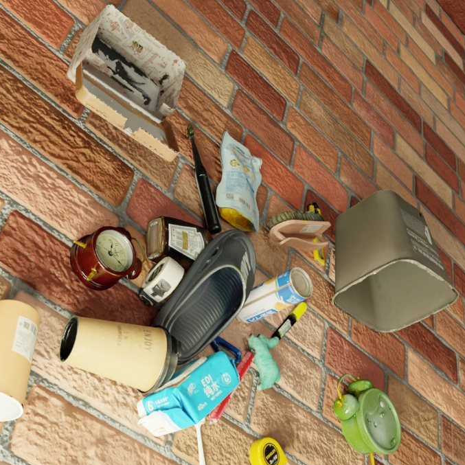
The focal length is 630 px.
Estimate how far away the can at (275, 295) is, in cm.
102.7
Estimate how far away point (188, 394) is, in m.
0.833
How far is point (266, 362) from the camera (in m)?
1.028
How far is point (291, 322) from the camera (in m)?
1.124
